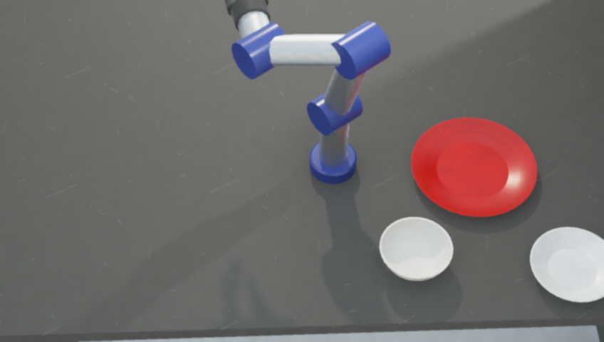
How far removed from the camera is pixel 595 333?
8.611 ft

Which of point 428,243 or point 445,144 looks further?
point 445,144

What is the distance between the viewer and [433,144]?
2.09 meters

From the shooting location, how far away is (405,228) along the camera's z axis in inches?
76.39

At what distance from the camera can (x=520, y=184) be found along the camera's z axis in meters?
2.02

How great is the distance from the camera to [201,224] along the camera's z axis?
6.503ft

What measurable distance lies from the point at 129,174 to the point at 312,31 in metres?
0.55

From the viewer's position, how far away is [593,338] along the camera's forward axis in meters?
2.62

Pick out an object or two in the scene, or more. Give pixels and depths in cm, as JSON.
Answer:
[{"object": "plate", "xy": [474, 167], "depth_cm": 206.0}]

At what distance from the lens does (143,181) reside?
2046 mm

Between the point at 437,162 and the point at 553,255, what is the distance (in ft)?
0.99

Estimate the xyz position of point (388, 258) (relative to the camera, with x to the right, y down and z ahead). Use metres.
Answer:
(0.163, 0.164, 1.911)

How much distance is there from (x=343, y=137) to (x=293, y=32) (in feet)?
1.43

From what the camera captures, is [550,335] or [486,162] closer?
[486,162]

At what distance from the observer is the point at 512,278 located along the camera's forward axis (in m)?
1.90

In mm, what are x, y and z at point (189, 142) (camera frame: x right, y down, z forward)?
(-233, -60, 2108)

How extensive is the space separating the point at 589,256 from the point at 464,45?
592mm

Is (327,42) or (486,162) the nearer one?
(327,42)
